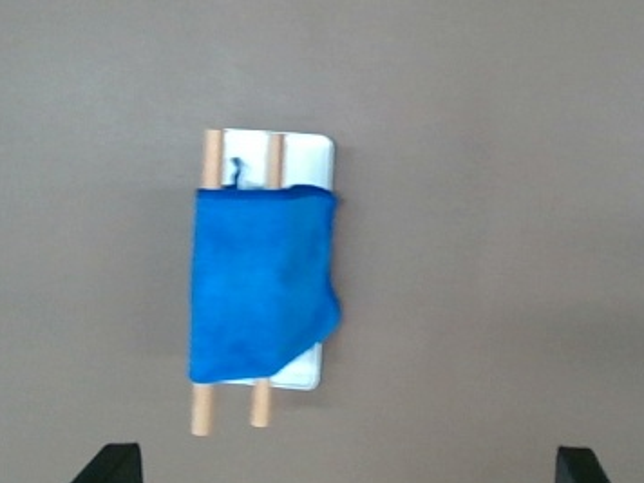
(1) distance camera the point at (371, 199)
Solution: around 0.656 metres
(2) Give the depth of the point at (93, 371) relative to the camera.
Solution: around 0.717 metres
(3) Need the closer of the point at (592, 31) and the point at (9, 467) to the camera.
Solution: the point at (592, 31)
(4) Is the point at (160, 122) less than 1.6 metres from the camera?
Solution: yes
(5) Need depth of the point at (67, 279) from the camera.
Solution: around 0.710 metres
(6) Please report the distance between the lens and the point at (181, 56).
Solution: around 0.668 metres
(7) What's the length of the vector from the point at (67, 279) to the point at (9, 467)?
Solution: around 0.204 metres
